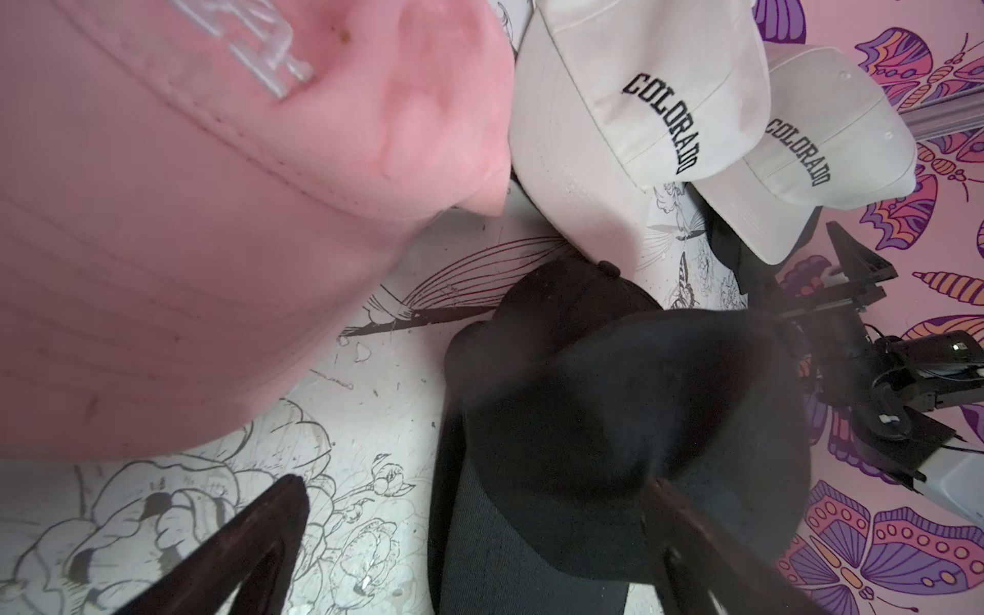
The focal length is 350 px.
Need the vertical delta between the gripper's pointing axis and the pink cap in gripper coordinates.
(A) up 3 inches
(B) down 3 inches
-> (A)
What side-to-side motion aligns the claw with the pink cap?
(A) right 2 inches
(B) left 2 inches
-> (B)
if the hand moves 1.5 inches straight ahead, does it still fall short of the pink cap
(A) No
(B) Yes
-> (A)
